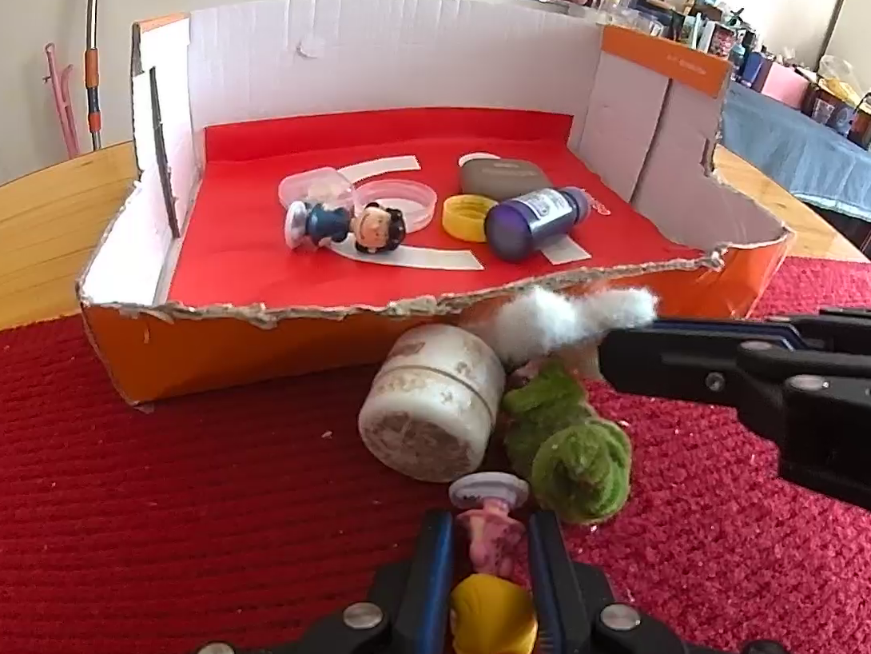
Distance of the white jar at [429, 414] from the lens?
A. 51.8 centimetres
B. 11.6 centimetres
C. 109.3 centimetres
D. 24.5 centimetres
B.
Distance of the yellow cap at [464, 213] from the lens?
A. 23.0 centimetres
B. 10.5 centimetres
A.
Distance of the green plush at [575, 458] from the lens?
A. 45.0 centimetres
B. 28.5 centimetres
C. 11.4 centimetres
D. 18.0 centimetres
C.
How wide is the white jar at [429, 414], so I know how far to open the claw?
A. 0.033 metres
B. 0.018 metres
A.
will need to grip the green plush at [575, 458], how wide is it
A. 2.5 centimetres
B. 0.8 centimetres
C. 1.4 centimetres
A.
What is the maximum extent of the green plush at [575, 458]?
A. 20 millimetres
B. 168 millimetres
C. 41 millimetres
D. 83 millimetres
C.
